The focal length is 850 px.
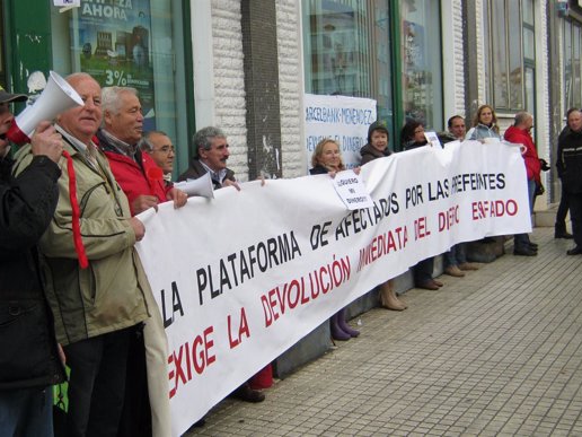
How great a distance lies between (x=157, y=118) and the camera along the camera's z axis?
6.92 m

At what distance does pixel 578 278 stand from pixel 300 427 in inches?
222

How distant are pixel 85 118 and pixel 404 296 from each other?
18.6 feet

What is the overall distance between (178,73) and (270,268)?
7.85 ft

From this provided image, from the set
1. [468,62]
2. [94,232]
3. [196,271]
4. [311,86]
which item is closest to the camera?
[94,232]

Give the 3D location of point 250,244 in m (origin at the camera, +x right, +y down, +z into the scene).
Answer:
(-0.25, 0.16, 5.31)

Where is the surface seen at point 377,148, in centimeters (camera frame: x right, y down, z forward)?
(87, -71, 861)

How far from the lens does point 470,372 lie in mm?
6019

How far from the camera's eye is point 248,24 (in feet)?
24.9

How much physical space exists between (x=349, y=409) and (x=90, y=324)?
2.26 m

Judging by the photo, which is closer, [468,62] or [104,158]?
[104,158]

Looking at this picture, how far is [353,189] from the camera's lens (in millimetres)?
7006

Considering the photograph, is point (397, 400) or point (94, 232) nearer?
point (94, 232)

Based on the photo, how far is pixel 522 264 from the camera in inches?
417

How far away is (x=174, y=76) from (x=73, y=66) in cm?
126

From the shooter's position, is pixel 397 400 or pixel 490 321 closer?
pixel 397 400

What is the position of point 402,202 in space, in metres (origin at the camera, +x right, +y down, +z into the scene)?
(1.06, -0.15, 8.12)

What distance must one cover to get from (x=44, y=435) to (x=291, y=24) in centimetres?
600

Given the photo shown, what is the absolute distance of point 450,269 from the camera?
978cm

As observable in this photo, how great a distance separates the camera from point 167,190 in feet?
15.4

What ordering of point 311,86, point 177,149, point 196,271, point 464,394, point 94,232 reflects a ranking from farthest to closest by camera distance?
point 311,86
point 177,149
point 464,394
point 196,271
point 94,232

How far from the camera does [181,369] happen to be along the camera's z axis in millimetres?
4459

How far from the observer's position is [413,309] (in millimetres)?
8106
